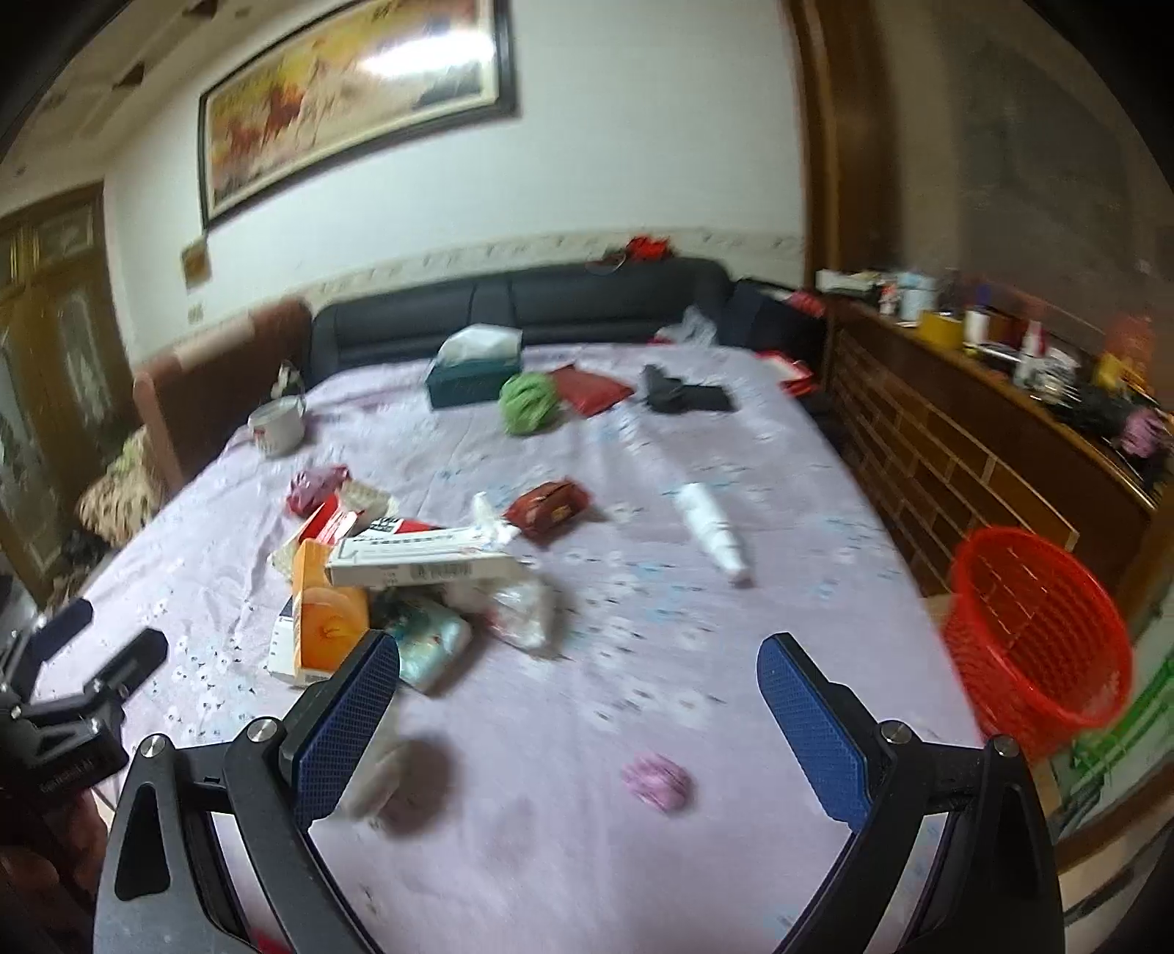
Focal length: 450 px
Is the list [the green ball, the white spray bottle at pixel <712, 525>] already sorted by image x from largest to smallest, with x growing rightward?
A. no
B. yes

A.

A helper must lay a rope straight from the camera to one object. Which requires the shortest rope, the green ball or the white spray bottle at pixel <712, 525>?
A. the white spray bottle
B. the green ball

A.

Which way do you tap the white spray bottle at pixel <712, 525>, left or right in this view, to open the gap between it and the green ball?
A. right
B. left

A.

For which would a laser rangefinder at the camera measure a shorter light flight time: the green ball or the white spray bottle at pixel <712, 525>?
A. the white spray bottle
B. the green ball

A.

